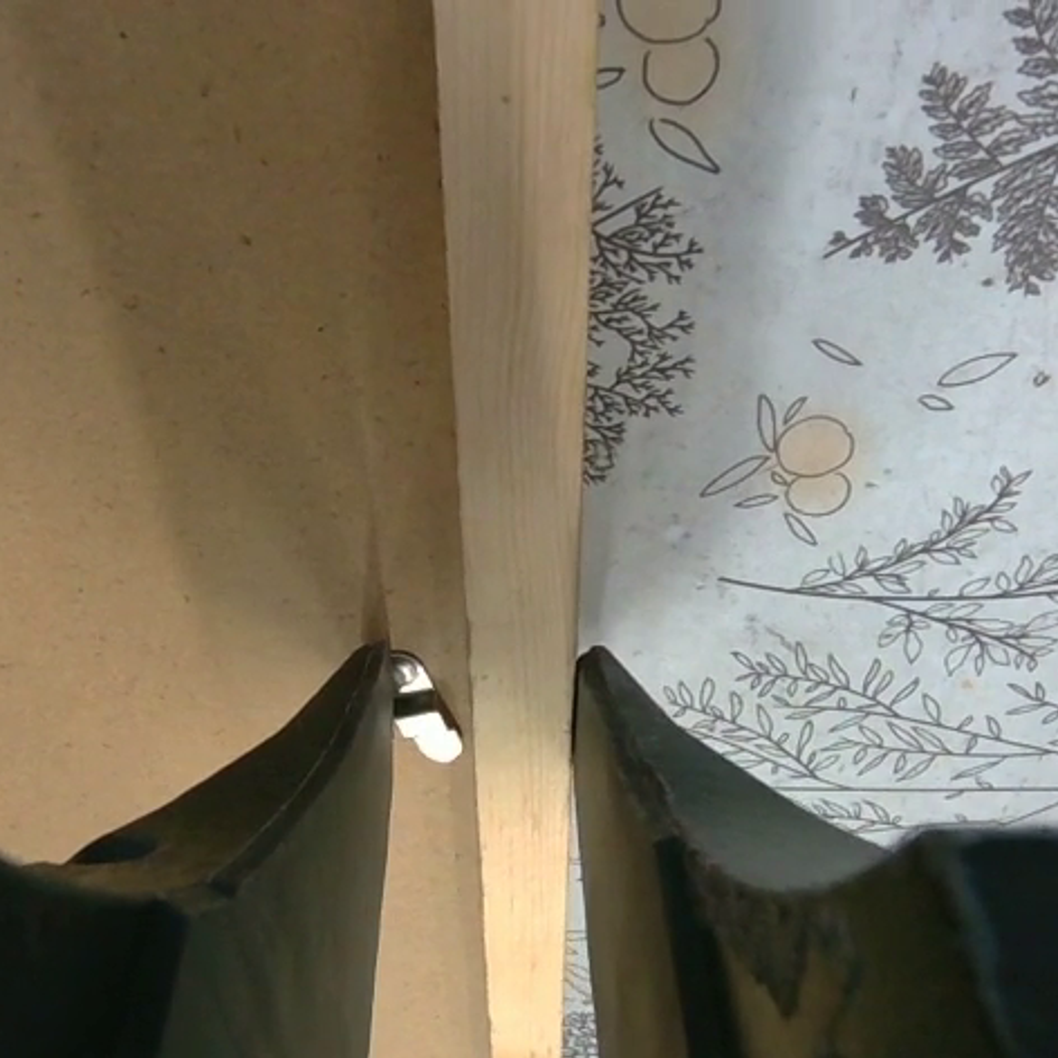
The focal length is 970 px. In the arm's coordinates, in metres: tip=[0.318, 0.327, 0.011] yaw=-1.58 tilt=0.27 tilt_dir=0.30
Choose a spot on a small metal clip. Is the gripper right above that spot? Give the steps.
Small metal clip: pixel (422, 722)
Going straight down, the gripper lands at: (483, 668)
Error right in the image ~ -0.011 m
Error up in the image ~ -0.013 m
Image right, in the arm's axes = (cos(yaw), sin(yaw)) = (cos(-1.58), sin(-1.58)) = (-0.009, -1.000)
Image up, in the arm's axes = (-sin(yaw), cos(yaw)) = (1.000, -0.009)
Move = error right * image right + error up * image up = -0.011 * (-0.009, -1.000) + (-0.013) * (1.000, -0.009) = (-0.013, 0.011) m
New position = tip + move = (0.318, 0.327) + (-0.013, 0.011) = (0.305, 0.338) m
Distance to move = sqrt((-0.013)**2 + 0.011**2) = 0.017 m
Lined up (within 0.02 m)? 0.017 < 0.02, so yes
